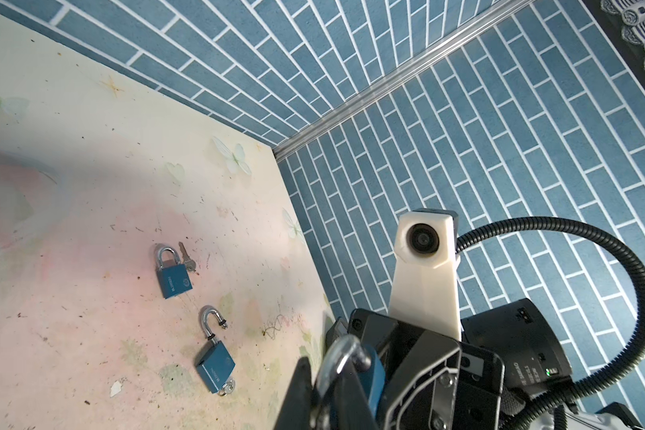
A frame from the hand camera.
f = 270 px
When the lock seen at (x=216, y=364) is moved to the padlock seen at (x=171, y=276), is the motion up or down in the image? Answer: up
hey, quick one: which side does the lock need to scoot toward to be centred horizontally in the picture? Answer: right
